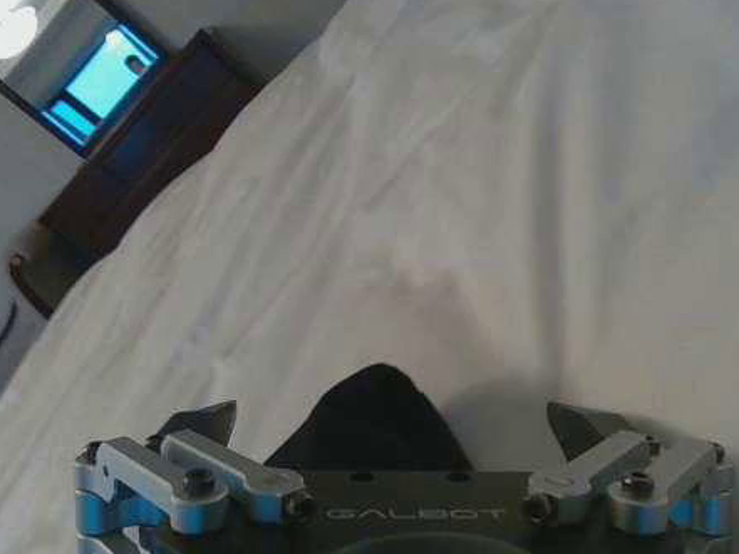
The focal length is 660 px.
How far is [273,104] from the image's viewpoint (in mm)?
1045

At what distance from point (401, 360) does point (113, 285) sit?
80.2 cm

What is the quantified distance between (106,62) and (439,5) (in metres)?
2.941

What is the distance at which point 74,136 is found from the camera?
10.416ft

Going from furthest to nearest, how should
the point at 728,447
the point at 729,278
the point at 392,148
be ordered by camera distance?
the point at 392,148 > the point at 729,278 > the point at 728,447

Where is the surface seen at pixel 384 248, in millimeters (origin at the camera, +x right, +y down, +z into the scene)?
(8, -15, 339)

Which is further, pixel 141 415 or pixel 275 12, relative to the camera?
pixel 275 12

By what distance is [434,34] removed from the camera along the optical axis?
53.3 cm

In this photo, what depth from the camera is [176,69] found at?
8.982ft

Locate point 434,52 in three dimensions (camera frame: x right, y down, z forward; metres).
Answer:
(0.050, -0.173, 0.501)

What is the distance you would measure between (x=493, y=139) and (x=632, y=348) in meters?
0.153

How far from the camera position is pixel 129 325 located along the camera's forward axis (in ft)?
2.260

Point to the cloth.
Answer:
[372, 419]

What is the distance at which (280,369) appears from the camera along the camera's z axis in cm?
34.0

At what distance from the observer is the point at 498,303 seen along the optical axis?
0.774ft

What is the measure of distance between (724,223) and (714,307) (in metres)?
0.027

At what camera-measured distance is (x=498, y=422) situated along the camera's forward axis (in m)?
0.201

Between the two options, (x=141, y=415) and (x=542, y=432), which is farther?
(x=141, y=415)
